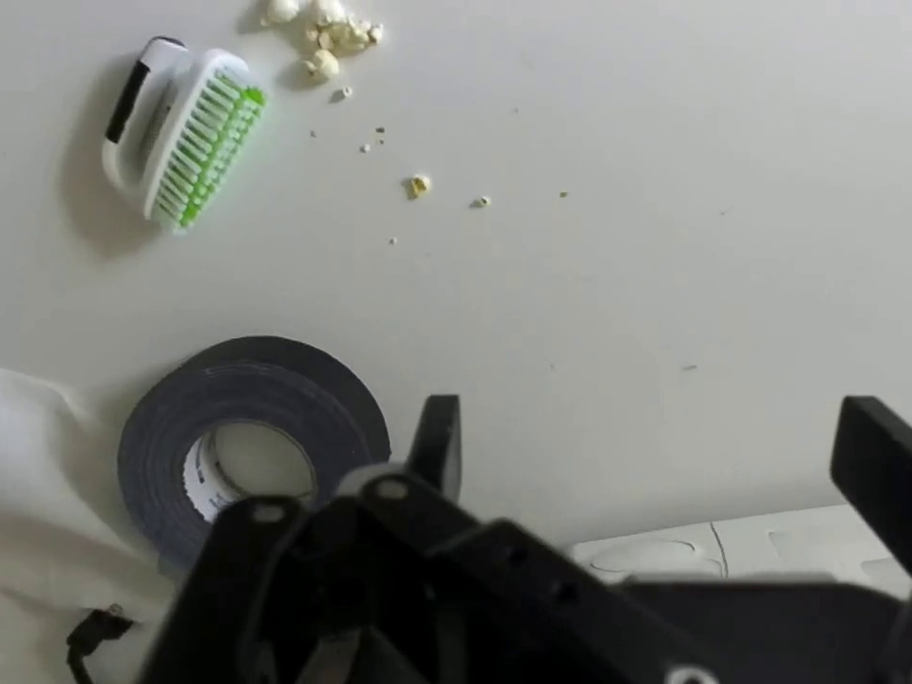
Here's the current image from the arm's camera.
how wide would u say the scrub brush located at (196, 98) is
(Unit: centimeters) 6.8 cm
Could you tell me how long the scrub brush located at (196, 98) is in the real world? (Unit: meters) 0.102 m
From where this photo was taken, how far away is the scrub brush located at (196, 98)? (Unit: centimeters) 37.1 cm
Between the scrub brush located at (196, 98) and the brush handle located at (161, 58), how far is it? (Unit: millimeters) 42 mm
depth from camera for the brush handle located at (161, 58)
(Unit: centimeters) 38.8 cm
